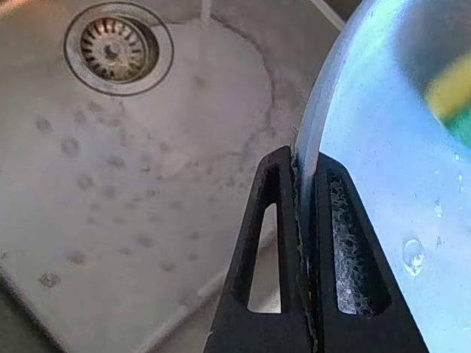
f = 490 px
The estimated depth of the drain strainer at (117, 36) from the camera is 23 inches.
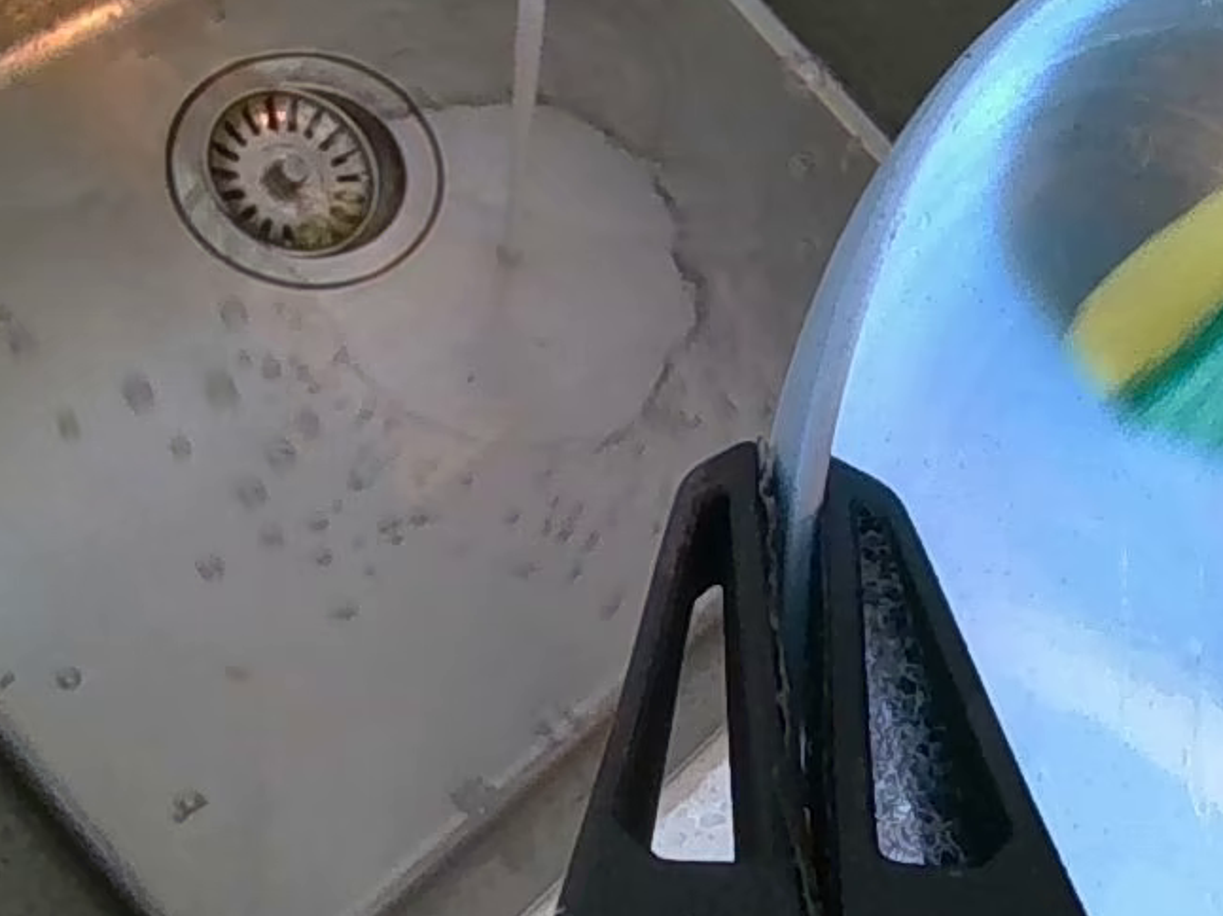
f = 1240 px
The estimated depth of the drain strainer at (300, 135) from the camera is 23 inches.
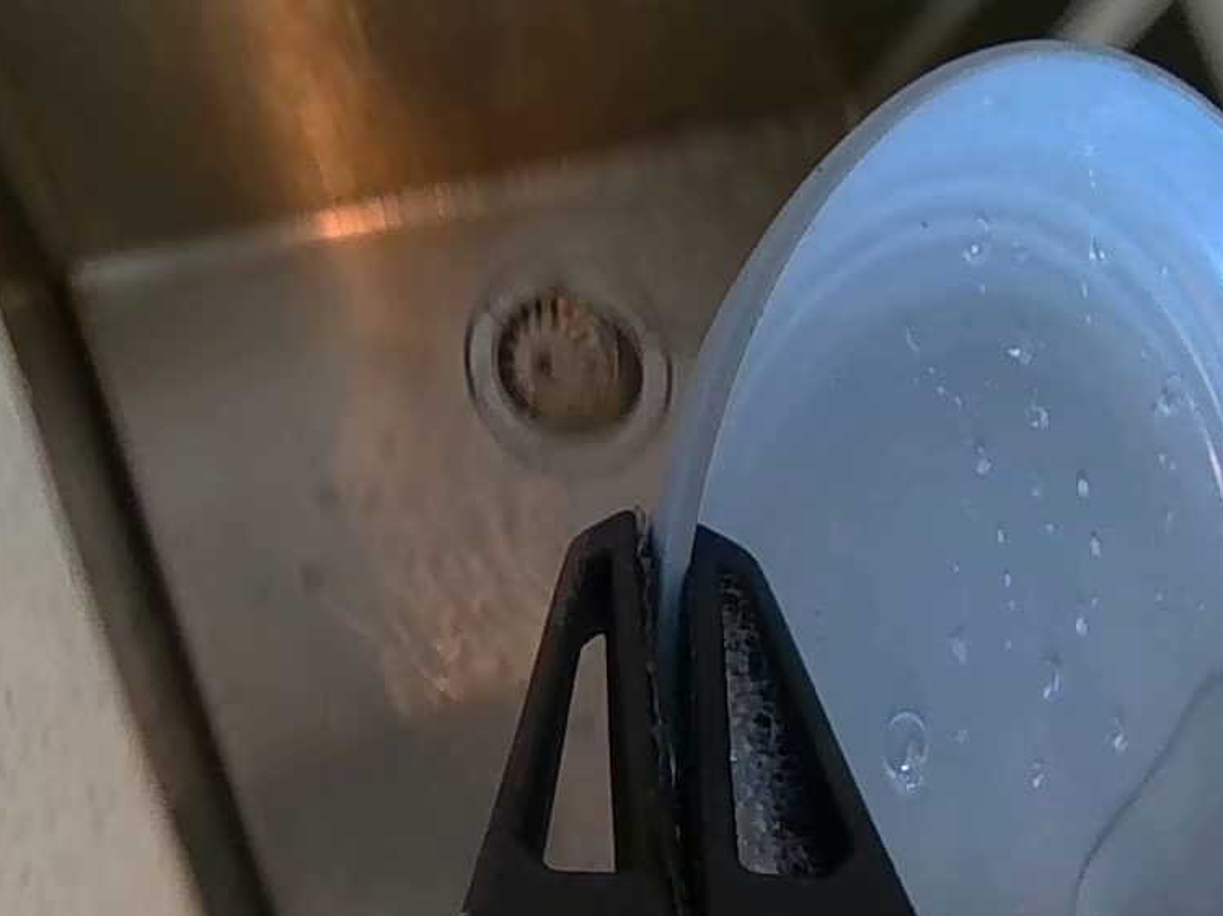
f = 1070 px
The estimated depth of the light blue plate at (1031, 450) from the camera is 8 inches.
